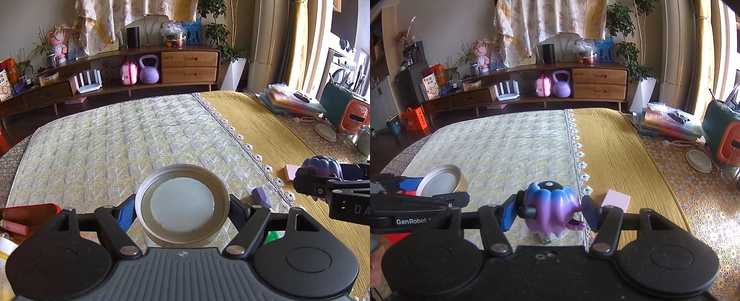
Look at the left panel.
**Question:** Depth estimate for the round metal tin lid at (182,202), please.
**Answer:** Approximately 13 cm.

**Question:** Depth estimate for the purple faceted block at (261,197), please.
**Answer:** Approximately 25 cm.

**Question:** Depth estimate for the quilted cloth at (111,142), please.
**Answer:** Approximately 37 cm.

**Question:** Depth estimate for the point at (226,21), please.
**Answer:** Approximately 135 cm.

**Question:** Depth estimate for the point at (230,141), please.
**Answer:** Approximately 38 cm.

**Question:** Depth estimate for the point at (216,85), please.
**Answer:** Approximately 168 cm.

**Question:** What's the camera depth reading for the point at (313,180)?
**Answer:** Somewhere near 14 cm.

